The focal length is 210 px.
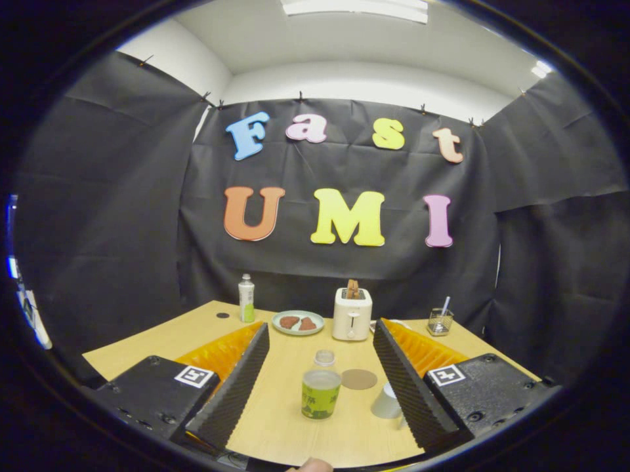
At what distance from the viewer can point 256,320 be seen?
76.9 cm

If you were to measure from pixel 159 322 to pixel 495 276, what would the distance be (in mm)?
1846

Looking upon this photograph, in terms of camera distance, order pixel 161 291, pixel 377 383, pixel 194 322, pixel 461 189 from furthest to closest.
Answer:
pixel 461 189, pixel 161 291, pixel 194 322, pixel 377 383

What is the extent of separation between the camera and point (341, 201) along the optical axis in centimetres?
101.9

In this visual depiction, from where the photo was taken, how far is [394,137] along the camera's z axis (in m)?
1.03

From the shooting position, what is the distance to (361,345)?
60.3cm

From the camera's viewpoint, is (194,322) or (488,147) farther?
(488,147)

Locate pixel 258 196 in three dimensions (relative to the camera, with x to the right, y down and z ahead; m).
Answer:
(-0.287, -0.228, 1.039)

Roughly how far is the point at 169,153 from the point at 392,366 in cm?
126.9

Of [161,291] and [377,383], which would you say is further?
[161,291]

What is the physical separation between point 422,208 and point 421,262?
316mm

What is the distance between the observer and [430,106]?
3.379 ft

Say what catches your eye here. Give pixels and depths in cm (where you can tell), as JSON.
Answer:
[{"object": "toaster", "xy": [352, 314], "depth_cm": 63.2}, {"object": "juice bottle", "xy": [321, 392], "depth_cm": 22.3}, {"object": "coaster", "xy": [359, 379], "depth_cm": 39.0}, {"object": "cup", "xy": [386, 401]}]

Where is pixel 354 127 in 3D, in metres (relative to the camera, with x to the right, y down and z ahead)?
(0.221, -0.719, 1.051)

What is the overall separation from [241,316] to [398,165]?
1.13m

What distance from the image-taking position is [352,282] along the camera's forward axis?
792mm

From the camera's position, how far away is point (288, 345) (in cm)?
57.7

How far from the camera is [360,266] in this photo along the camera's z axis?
957 millimetres
